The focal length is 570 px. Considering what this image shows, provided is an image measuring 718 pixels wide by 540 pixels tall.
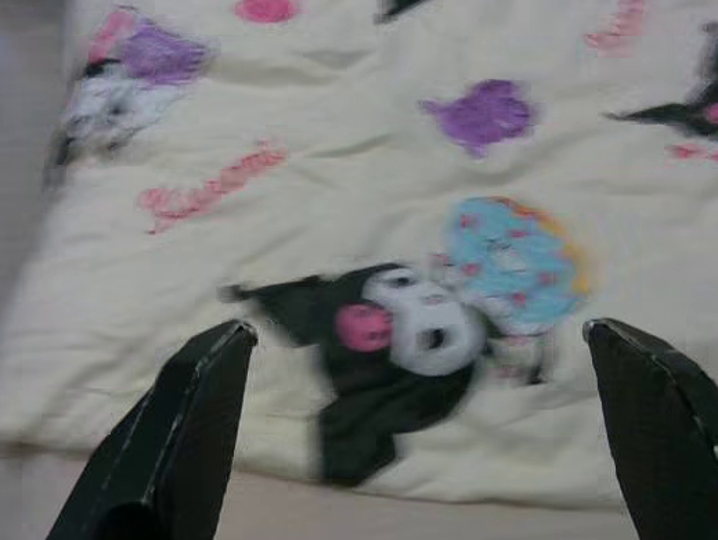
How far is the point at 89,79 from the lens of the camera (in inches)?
23.84

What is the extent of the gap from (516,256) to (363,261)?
128 mm

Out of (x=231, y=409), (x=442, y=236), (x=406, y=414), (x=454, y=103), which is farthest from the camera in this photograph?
(x=454, y=103)

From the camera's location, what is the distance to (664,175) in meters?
0.52

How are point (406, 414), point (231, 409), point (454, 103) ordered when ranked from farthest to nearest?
point (454, 103) → point (406, 414) → point (231, 409)

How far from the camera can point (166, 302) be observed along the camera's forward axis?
0.45 meters

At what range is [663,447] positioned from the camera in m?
0.08

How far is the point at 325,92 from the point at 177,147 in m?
0.16

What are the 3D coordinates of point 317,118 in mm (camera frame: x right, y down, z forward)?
(-40, -147, 561)

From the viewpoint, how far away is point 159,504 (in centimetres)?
6.8

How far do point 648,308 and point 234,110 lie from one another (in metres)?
0.41

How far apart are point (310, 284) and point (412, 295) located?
0.268ft

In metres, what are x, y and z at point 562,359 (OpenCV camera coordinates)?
(0.151, 0.066, 0.415)

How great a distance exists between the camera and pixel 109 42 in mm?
631

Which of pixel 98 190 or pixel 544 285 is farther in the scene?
pixel 98 190

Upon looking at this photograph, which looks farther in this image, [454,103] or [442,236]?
[454,103]

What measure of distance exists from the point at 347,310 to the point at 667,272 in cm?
26.2

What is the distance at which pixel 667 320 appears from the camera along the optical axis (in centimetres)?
42.0

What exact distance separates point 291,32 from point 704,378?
626 millimetres

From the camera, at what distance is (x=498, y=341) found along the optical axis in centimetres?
42.3

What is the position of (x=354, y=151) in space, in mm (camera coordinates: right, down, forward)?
(-3, -110, 539)

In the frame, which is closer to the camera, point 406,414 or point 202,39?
point 406,414

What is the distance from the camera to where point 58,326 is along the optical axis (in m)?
0.44
